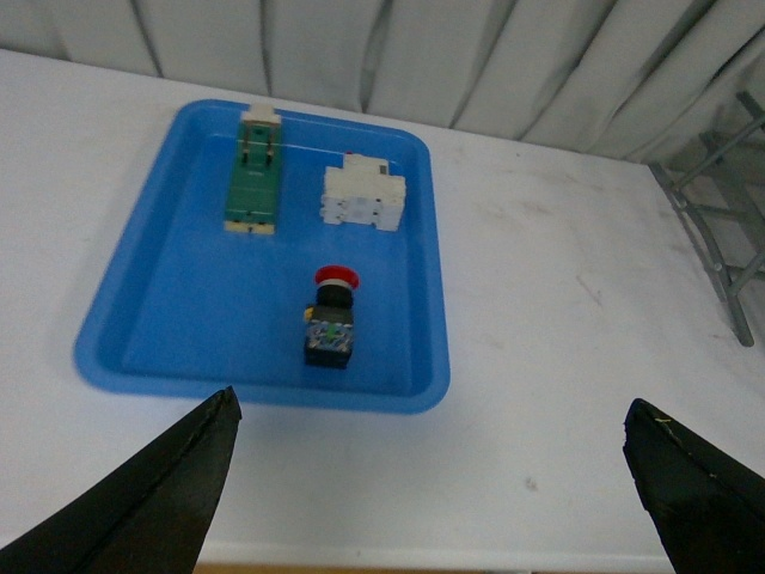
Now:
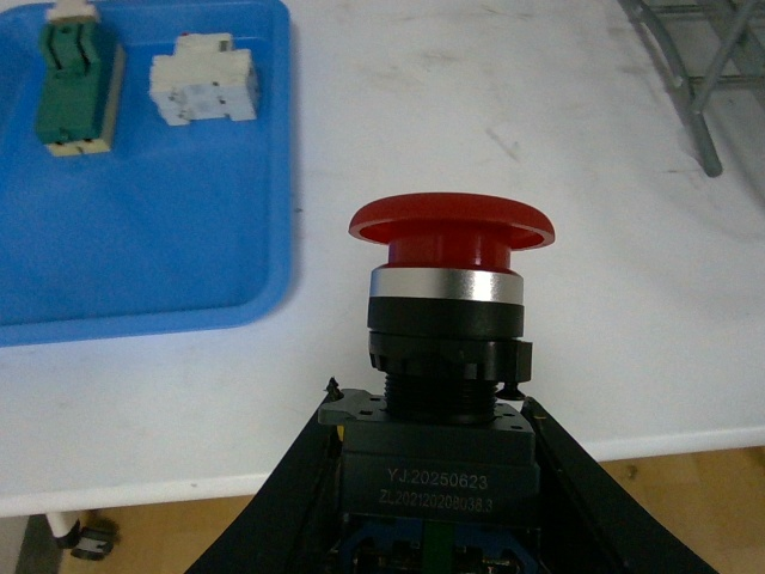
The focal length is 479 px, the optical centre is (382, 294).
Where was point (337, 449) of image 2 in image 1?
on the gripper
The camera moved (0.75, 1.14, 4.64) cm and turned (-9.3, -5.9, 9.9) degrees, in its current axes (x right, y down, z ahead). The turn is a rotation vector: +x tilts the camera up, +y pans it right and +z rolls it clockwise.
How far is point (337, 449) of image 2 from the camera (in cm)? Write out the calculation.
Same point in image 1: it moves with the camera, so can't triangulate
Estimated depth ≈ 7.8 cm
